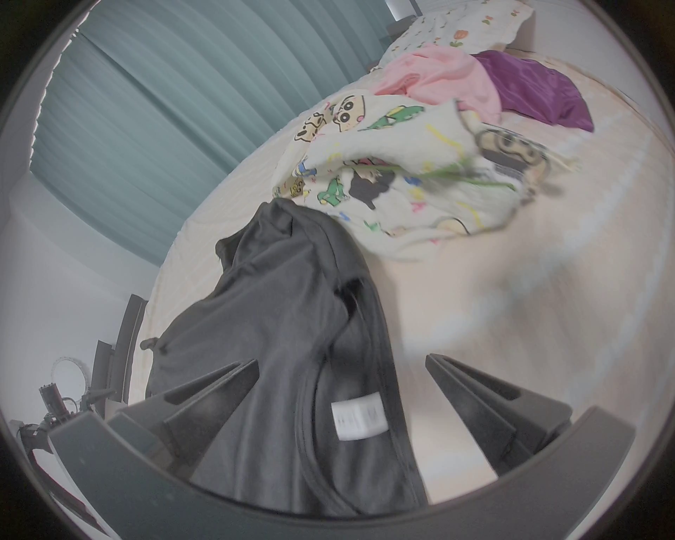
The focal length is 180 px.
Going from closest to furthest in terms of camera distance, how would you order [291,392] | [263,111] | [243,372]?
1. [243,372]
2. [291,392]
3. [263,111]

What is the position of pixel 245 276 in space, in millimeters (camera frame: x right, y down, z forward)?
(-119, 7, 224)

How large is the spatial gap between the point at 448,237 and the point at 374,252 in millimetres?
56

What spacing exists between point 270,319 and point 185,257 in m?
0.61

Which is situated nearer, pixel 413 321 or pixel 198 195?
pixel 413 321

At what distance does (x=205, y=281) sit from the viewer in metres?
0.32

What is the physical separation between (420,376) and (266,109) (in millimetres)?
1531

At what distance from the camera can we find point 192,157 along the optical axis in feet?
3.39

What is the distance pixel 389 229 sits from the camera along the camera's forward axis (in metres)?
0.13

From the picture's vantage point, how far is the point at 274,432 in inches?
4.46

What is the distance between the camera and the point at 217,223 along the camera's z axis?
1.545 ft

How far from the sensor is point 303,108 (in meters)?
1.00

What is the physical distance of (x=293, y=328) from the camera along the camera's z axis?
0.489 ft

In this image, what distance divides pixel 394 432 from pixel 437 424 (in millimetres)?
25

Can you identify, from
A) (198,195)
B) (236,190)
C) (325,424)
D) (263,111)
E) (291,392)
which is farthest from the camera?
(198,195)

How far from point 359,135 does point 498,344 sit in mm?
153

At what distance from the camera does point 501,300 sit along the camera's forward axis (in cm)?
8.6

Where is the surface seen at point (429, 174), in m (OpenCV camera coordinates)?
(0.055, -0.056, 0.093)

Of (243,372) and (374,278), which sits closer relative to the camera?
(243,372)

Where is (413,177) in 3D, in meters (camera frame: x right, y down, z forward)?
(0.052, -0.063, 0.109)

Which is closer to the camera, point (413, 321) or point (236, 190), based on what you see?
point (413, 321)

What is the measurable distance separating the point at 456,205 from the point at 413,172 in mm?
38

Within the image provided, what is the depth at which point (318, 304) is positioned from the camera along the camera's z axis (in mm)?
147
